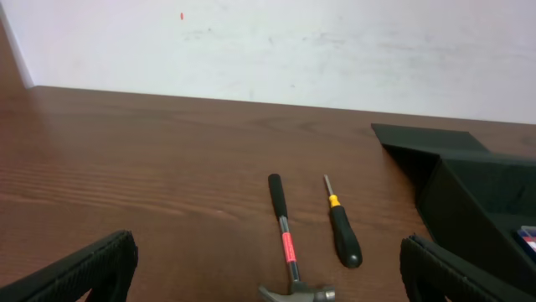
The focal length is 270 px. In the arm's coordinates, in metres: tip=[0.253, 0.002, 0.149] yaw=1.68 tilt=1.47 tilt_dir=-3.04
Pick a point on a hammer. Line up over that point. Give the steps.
Hammer: pixel (286, 239)
Spot straight below the gripper: below the image
Offset right in the image ≈ 0.026 m
Offset up in the image ≈ 0.129 m
Image right, in the arm's axes = (cos(yaw), sin(yaw)) = (cos(1.68), sin(1.68)) = (-0.109, 0.994)
Image up, in the arm's axes = (-sin(yaw), cos(yaw)) = (-0.994, -0.109)
Move = offset right × image right + offset up × image up = 0.026 × (-0.109, 0.994) + 0.129 × (-0.994, -0.109) = (-0.131, 0.012) m
New position = tip + move = (0.253, 0.002) + (-0.131, 0.012) = (0.122, 0.014) m
Distance to move = √((-0.131)² + 0.012²) = 0.132 m
Lined up before moving (within 0.02 m)? 0.132 ≥ 0.02, so no
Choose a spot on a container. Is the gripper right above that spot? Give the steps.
Container: pixel (478, 189)
Spot straight below the gripper: below the image
Offset right in the image ≈ 0.262 m
Offset up in the image ≈ 0.192 m
Image right, in the arm's axes = (cos(yaw), sin(yaw)) = (cos(1.68), sin(1.68)) = (-0.109, 0.994)
Image up, in the arm's axes = (-sin(yaw), cos(yaw)) = (-0.994, -0.109)
Move = offset right × image right + offset up × image up = 0.262 × (-0.109, 0.994) + 0.192 × (-0.994, -0.109) = (-0.219, 0.239) m
New position = tip + move = (0.253, 0.002) + (-0.219, 0.239) = (0.034, 0.241) m
Distance to move = √((-0.219)² + 0.239²) = 0.324 m
Lined up (within 0.02 m)? 0.324 ≥ 0.02, so no
